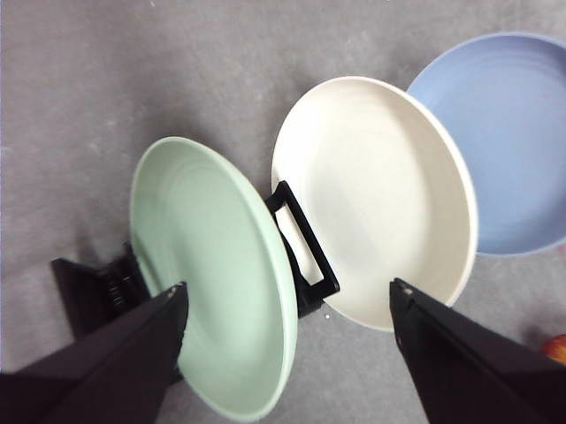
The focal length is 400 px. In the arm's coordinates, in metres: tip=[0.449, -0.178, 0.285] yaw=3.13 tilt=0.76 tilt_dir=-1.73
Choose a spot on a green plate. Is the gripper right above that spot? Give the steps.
Green plate: pixel (205, 231)
Spot straight below the gripper: (259, 335)
Offset right in the picture ≈ -0.042 m
Offset up in the picture ≈ 0.078 m
Picture right, in the arm's axes = (cos(yaw), sin(yaw)) = (cos(3.13), sin(3.13)) = (-1.000, 0.012)
Picture up, in the arm's axes = (-sin(yaw), cos(yaw)) = (-0.012, -1.000)
Move = offset right × picture right + offset up × picture up = -0.042 × (-1.000, 0.012) + 0.078 × (-0.012, -1.000) = (0.041, -0.079) m
Goal = tip + move = (0.449, -0.178) + (0.041, -0.079) = (0.490, -0.257) m
Distance to move = √(0.041² + (-0.079)²) = 0.089 m
Lined up (within 0.02 m)? 0.089 ≥ 0.02, so no
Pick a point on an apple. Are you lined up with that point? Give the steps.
Apple: pixel (553, 348)
Spot straight below the gripper: (259, 335)
Offset right in the picture ≈ 0.301 m
Offset up in the picture ≈ -0.001 m
Picture right, in the arm's axes = (cos(yaw), sin(yaw)) = (cos(3.13), sin(3.13)) = (-1.000, 0.012)
Picture up, in the arm's axes = (-sin(yaw), cos(yaw)) = (-0.012, -1.000)
Move = offset right × picture right + offset up × picture up = 0.301 × (-1.000, 0.012) + (-0.001) × (-0.012, -1.000) = (-0.301, 0.005) m
Goal = tip + move = (0.449, -0.178) + (-0.301, 0.005) = (0.148, -0.173) m
Distance to move = √((-0.301)² + 0.005²) = 0.301 m
Lined up (within 0.02 m)? 0.301 ≥ 0.02, so no
